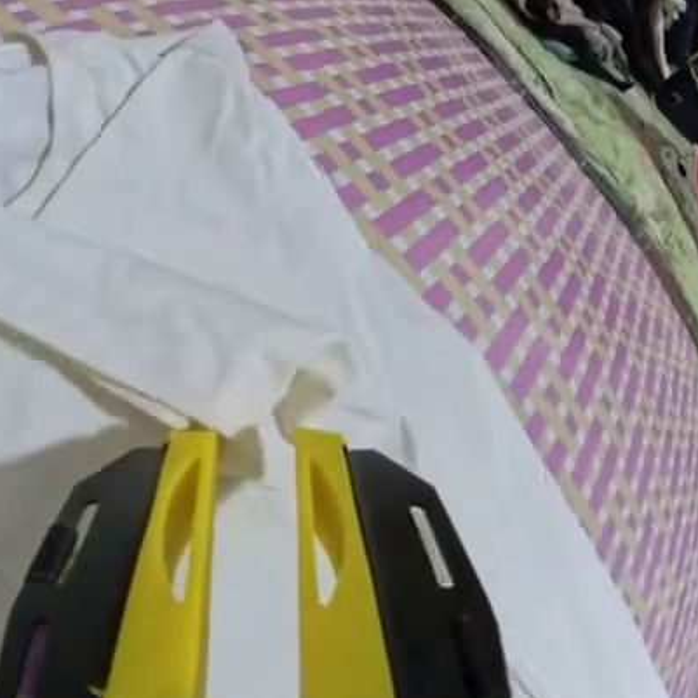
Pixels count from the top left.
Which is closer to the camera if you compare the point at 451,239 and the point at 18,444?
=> The point at 18,444.
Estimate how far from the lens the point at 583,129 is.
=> About 52.6 cm.
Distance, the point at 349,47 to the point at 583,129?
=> About 32.9 cm.
